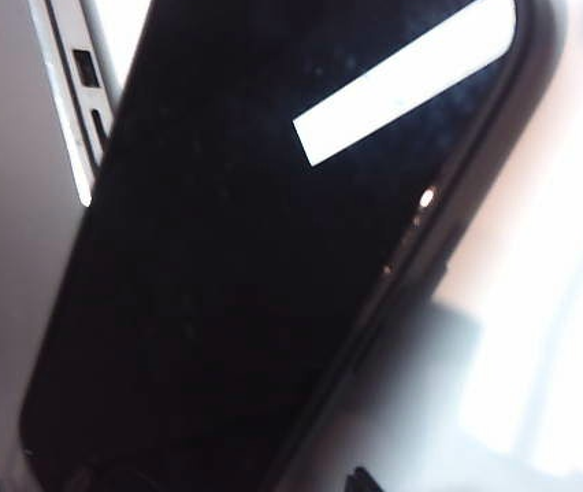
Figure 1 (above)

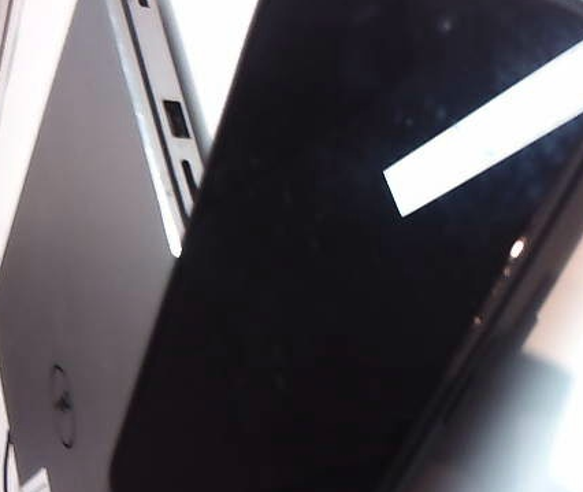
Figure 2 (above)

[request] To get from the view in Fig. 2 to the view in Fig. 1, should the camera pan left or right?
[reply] right
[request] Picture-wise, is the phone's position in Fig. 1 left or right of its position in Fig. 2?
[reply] left
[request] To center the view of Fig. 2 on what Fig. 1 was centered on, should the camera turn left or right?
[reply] right
